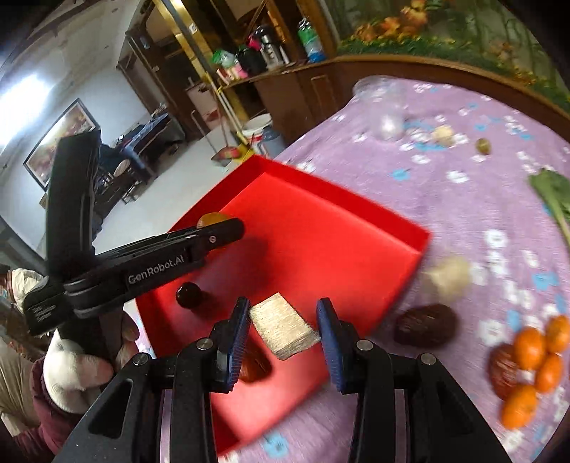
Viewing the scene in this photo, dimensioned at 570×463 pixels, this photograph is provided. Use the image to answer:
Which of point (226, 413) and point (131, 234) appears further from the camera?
point (131, 234)

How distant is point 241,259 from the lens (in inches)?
8.81

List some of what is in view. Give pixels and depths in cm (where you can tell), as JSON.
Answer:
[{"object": "tray", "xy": [341, 203], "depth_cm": 20.7}, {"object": "pale ridged block", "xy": [283, 327], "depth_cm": 10.4}, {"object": "mandarin", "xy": [210, 218]}, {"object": "dark round fruit", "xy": [188, 294], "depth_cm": 19.9}, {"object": "purple flowered cloth", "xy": [445, 199], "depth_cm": 18.2}]

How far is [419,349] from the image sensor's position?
0.405 feet

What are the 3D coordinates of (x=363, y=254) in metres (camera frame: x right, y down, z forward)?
(0.072, 0.008, 0.182)

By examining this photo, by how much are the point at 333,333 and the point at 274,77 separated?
1540 mm

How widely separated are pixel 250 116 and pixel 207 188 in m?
0.813

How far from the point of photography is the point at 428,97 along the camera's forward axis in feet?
0.996

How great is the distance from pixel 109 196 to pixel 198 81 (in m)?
2.948

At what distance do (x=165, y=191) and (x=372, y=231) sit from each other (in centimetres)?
275.5

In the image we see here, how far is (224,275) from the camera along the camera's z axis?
22.1 cm

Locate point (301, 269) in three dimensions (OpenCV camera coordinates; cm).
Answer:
(1.8, 2.1, 19.5)

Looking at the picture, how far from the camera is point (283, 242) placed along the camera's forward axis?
0.718 ft

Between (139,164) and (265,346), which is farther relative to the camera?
(139,164)

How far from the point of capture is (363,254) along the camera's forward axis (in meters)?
0.182

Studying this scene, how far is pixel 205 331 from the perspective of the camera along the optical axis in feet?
0.626

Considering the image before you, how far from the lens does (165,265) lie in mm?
98

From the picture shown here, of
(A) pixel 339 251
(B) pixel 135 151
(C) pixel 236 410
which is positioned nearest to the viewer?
(C) pixel 236 410
